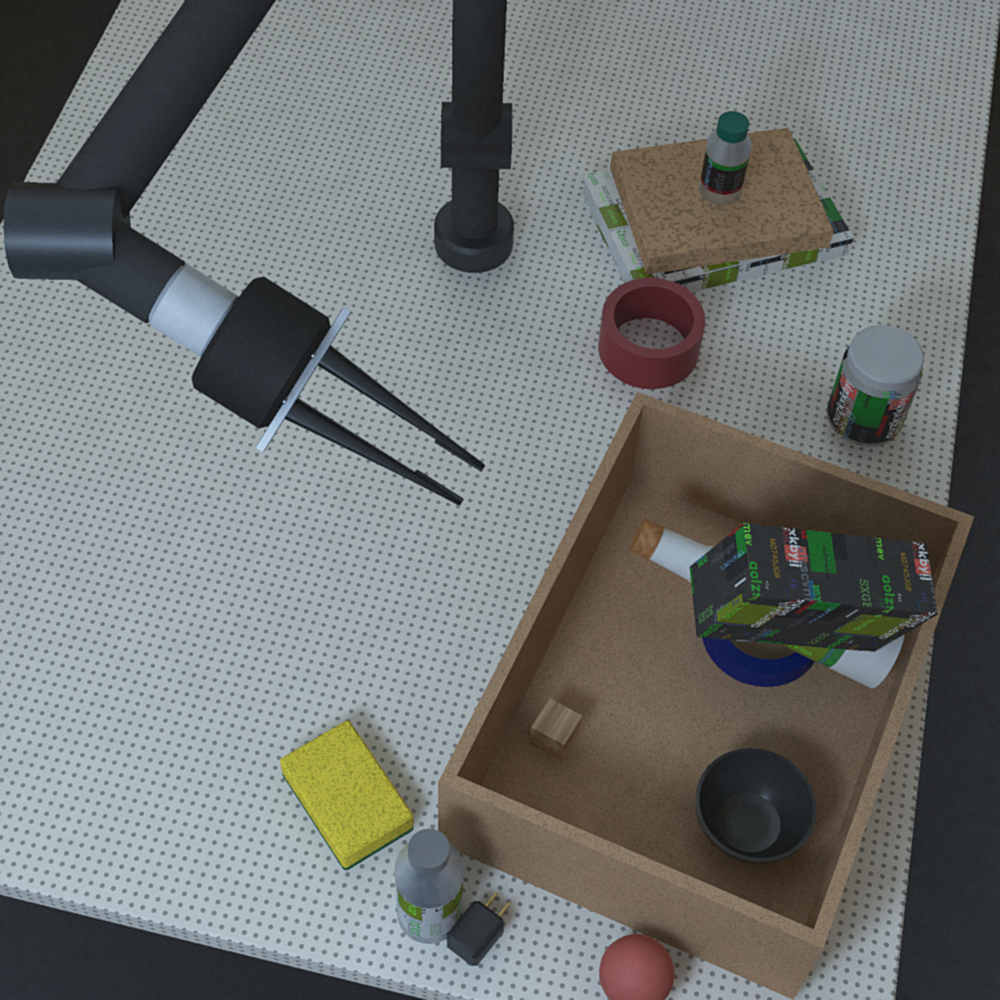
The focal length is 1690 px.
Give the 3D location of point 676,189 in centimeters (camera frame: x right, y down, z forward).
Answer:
(17.6, -30.9, 168.0)

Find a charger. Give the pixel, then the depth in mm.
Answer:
(476,932), 1283 mm

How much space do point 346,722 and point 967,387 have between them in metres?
1.34

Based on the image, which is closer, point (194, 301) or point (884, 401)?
point (194, 301)

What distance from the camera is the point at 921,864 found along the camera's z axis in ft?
6.57

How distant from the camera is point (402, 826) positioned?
1.33 meters

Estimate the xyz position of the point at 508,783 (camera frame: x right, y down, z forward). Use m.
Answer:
(0.007, 0.231, 1.377)

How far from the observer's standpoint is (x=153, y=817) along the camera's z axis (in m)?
1.35

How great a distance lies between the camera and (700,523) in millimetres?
1521

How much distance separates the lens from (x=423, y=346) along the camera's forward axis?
162.7 centimetres

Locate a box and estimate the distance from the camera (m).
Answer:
(707, 228), 1.652 m

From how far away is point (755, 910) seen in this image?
120.3 centimetres

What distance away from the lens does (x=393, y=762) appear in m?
1.39

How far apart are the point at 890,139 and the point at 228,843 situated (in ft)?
3.35

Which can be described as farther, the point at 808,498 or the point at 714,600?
the point at 808,498

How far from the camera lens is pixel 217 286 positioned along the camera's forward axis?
1.06 m

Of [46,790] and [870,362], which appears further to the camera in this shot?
[870,362]

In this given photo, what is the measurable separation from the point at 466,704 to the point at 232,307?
50.0 centimetres

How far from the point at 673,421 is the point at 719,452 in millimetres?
49
